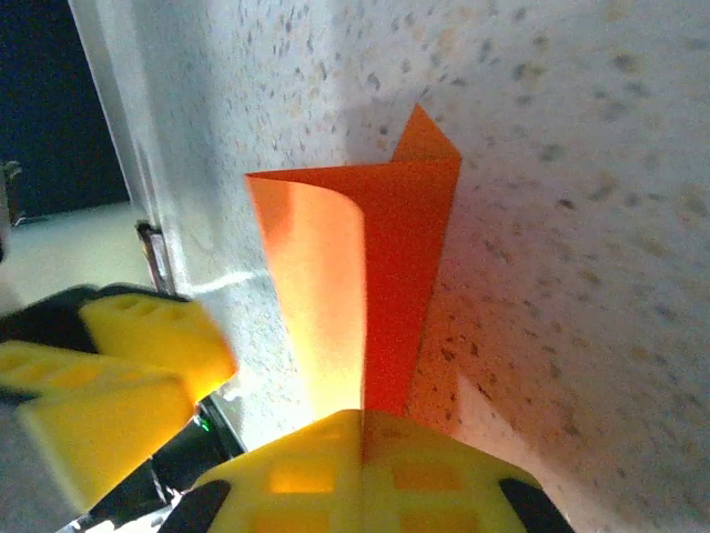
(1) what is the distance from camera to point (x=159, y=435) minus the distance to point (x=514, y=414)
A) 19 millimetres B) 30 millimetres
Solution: B
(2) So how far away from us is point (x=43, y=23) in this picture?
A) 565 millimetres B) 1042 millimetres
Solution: A
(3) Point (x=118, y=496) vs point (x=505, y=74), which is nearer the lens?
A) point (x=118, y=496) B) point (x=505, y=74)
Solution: B
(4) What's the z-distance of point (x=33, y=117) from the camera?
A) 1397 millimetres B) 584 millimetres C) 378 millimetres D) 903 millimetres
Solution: B
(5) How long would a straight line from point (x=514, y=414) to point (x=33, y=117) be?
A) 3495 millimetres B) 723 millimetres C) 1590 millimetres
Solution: B
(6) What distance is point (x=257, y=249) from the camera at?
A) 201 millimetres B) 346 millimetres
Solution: A
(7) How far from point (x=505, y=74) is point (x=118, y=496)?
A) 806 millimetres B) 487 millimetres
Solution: B
